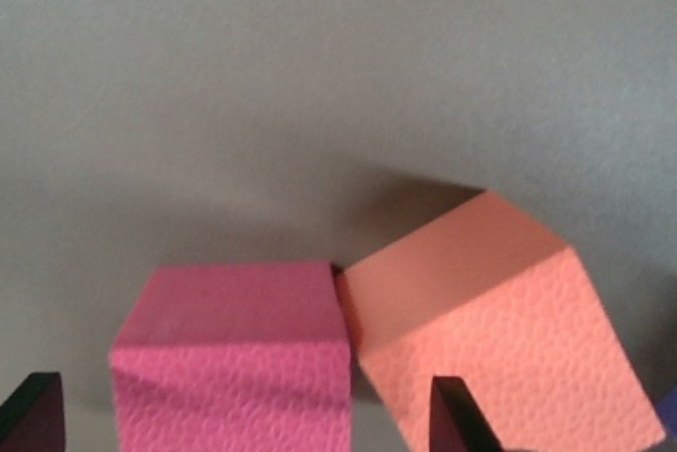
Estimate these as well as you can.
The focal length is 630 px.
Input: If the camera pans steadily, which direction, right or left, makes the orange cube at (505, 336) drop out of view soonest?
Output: left
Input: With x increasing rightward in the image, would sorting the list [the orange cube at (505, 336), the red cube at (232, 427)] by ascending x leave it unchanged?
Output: no
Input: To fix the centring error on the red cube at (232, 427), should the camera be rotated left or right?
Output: left
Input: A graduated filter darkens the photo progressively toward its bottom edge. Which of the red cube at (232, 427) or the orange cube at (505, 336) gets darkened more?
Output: the red cube
